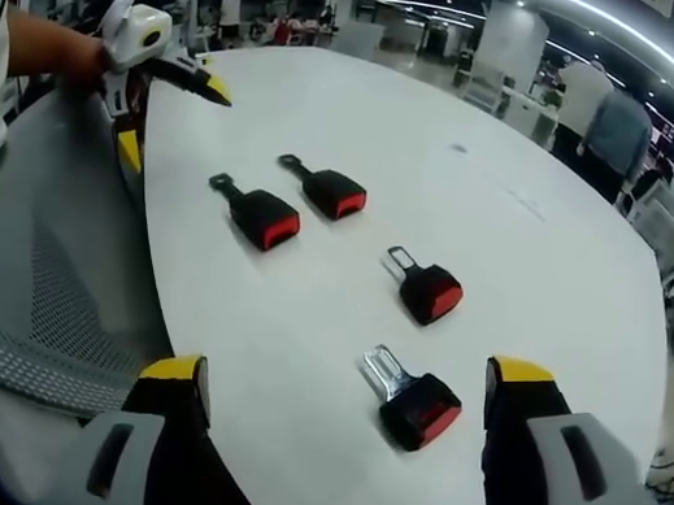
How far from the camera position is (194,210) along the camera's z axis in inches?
12.91

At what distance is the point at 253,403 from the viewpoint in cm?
18.9

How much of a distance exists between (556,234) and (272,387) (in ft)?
2.11

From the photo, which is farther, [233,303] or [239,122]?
[239,122]

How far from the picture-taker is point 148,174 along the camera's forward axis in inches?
14.37

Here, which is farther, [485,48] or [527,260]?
[485,48]

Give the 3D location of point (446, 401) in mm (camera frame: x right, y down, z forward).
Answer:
(87, 119, 184)

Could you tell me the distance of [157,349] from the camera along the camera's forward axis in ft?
0.66

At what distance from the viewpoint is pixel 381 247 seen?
1.115 ft

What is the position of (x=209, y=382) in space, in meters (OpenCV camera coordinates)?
(-0.105, 0.108, 0.192)

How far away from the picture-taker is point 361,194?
0.36 m

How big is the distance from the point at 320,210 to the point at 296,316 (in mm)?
164

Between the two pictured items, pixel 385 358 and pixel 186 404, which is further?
pixel 385 358

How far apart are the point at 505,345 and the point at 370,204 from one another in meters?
0.27

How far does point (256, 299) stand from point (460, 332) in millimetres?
216

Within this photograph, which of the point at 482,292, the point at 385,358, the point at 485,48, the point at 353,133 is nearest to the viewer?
the point at 385,358

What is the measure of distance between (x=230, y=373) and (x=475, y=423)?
0.742 feet

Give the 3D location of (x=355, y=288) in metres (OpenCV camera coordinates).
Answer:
(0.019, 0.038, 0.288)

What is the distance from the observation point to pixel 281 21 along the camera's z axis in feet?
11.26

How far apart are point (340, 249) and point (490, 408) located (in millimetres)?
256

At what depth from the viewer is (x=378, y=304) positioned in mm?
279

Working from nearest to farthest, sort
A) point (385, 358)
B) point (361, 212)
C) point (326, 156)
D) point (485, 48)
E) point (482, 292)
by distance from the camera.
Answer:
point (385, 358)
point (482, 292)
point (361, 212)
point (326, 156)
point (485, 48)

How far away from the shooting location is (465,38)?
3.42 metres
